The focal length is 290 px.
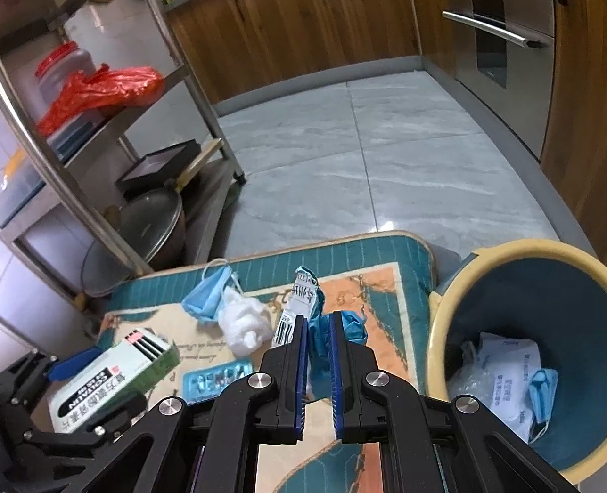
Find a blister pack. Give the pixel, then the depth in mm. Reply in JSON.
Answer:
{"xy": [215, 376], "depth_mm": 292}

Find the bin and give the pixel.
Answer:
(602, 318)

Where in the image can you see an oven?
(498, 12)

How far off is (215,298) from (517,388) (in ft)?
1.430

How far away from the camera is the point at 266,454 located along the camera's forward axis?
229 millimetres

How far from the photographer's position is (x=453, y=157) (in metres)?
0.757

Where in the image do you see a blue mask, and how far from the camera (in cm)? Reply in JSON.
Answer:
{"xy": [543, 388], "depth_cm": 25.8}

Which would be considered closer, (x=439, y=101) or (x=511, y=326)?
(x=511, y=326)

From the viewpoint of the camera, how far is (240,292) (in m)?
0.361

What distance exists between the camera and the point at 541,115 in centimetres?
43.4

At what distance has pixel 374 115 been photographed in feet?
3.426

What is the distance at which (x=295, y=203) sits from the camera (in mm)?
823

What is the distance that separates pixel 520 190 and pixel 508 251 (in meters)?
0.527

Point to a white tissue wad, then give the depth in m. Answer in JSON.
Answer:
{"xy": [246, 323], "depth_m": 0.287}

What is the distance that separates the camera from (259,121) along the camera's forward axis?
1323 mm

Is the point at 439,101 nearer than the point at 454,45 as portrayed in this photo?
No

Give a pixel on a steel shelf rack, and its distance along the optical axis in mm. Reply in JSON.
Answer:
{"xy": [98, 140], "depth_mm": 374}

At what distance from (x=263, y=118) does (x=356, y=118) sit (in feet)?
1.673

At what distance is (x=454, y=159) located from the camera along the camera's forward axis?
0.751m

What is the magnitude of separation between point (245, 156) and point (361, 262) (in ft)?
3.036

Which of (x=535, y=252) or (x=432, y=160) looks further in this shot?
(x=432, y=160)

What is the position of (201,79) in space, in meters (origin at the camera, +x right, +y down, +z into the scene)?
(-0.592, -0.951, 1.386)

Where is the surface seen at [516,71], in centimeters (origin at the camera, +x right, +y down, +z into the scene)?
(51.0, -43.5, 46.7)
